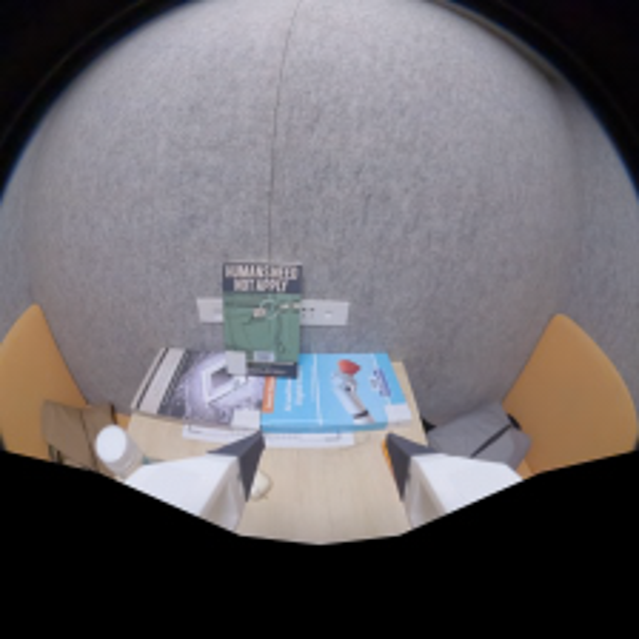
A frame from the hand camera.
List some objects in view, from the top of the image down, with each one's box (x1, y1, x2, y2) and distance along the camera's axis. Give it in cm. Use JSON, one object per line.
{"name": "green book", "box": [223, 262, 302, 377], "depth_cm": 41.9}
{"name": "white power outlet", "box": [197, 297, 348, 325], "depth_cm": 47.3}
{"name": "gray book", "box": [131, 348, 265, 431], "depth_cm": 41.2}
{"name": "white paper", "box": [225, 351, 248, 377], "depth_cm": 44.4}
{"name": "blue robotics book", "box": [260, 354, 411, 434], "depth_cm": 43.7}
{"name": "gray bag", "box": [428, 402, 531, 471], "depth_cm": 49.5}
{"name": "white paper", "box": [385, 405, 411, 425], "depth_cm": 39.6}
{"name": "white paper", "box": [231, 408, 260, 431], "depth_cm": 37.2}
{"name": "white paper", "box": [183, 425, 354, 448], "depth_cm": 35.7}

